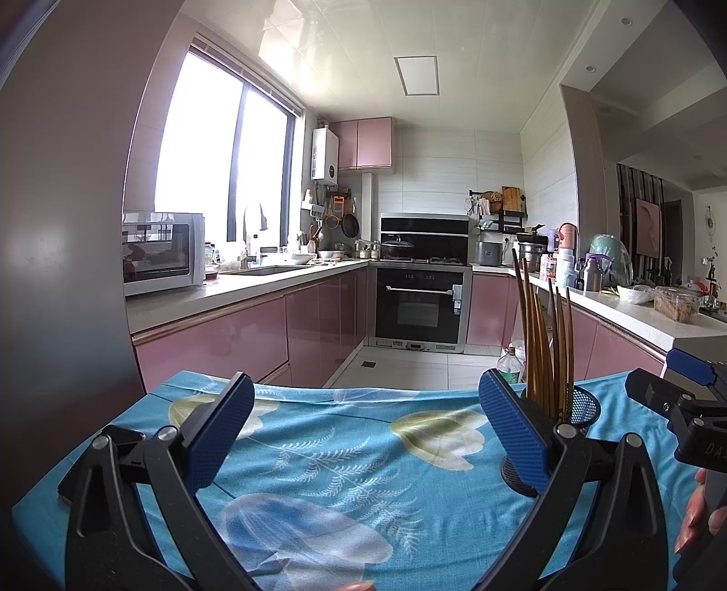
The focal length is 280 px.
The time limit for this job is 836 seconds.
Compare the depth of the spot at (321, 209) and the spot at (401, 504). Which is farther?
the spot at (321, 209)
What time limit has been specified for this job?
The specified time limit is 836 seconds.
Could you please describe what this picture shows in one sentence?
The picture shows a kitchen with pink cabinets and light countertops, viewed across a surface covered with a blue patterned cloth, with black gripper jaws in the foreground and a mesh holder containing brown sticks.
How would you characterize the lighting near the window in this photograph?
Bright and overexposed
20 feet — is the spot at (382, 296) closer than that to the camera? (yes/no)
yes
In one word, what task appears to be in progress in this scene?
Manipulation
